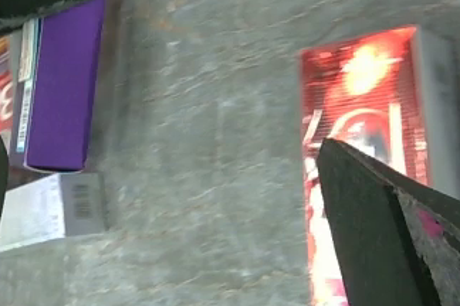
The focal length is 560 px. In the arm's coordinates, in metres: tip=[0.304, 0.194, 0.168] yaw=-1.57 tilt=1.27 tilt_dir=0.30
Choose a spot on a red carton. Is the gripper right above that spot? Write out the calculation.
Red carton: pixel (378, 92)
Where the gripper would land: (391, 186)
Gap right in the picture ≈ 0.016 m (measured parallel to the ground, though from here the point appears left of the landing spot)
Gap up in the picture ≈ 0.034 m
Picture right, in the arm's axes = (cos(yaw), sin(yaw)) = (cos(-1.57), sin(-1.57)) = (0.001, -1.000)
Picture up, in the arm's axes = (-sin(yaw), cos(yaw)) = (1.000, 0.001)
Move = gap right · picture right + gap up · picture up = 0.016 · (0.001, -1.000) + 0.034 · (1.000, 0.001) = (0.034, -0.016) m
Target = tip + move = (0.304, 0.194) + (0.034, -0.016) = (0.338, 0.178) m
Length of the move = √(0.034² + (-0.016)²) = 0.038 m
Lined up (within 0.02 m)? 0.038 ≥ 0.02, so no
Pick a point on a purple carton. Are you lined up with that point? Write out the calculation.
Purple carton: pixel (56, 46)
Where the gripper would land: (391, 186)
Gap right in the picture ≈ -0.181 m
Gap up in the picture ≈ 0.098 m
Picture right, in the arm's axes = (cos(yaw), sin(yaw)) = (cos(-1.57), sin(-1.57)) = (0.001, -1.000)
Picture up, in the arm's axes = (-sin(yaw), cos(yaw)) = (1.000, 0.001)
Move = gap right · picture right + gap up · picture up = -0.181 · (0.001, -1.000) + 0.098 · (1.000, 0.001) = (0.098, 0.181) m
Target = tip + move = (0.304, 0.194) + (0.098, 0.181) = (0.402, 0.375) m
Length of the move = √(0.098² + 0.181²) = 0.206 m
Lined up (within 0.02 m)? 0.206 ≥ 0.02, so no
